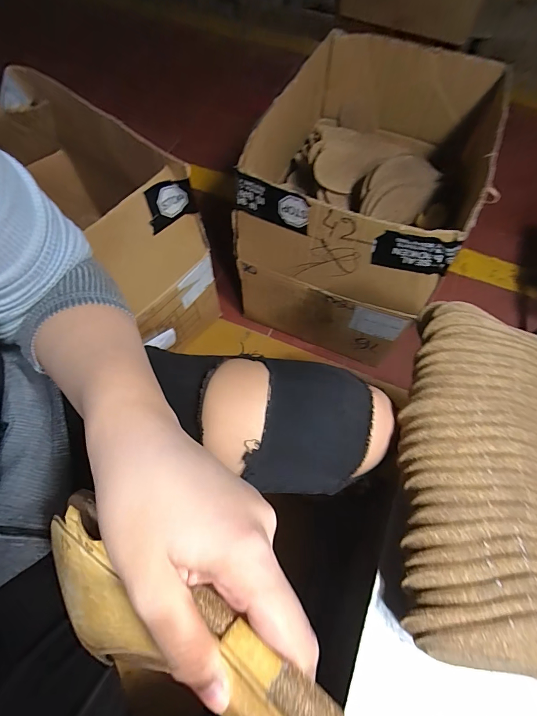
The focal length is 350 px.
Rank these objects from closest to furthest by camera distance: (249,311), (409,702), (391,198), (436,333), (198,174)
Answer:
(409,702)
(436,333)
(391,198)
(249,311)
(198,174)

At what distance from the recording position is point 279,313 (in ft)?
2.684

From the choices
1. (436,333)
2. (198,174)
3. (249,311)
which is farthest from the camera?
(198,174)

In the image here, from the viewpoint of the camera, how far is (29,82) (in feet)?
2.234

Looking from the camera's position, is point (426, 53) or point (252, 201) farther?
point (426, 53)

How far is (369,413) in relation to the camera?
0.307m

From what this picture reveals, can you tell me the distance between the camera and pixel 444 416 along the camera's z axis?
0.955 feet

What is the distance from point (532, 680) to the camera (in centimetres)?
26.3

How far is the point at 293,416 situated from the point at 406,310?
424mm

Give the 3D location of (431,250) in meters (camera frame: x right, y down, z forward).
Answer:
(0.237, -0.156, 0.514)

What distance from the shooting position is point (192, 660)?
141 mm

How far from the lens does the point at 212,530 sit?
0.144 meters

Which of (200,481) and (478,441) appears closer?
(200,481)

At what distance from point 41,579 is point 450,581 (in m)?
0.342

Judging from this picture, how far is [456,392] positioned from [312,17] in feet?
5.057

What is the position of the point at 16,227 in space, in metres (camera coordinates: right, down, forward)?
(-0.156, -0.081, 0.220)

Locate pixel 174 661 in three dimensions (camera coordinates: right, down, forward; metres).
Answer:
(-0.037, 0.121, 0.141)

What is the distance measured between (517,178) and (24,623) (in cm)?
152.6

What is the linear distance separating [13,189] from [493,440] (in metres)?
0.381

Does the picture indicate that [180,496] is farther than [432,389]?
No

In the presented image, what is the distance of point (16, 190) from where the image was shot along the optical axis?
0.221 meters

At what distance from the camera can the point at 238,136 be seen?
1350 millimetres

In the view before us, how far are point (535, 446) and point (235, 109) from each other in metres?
1.455
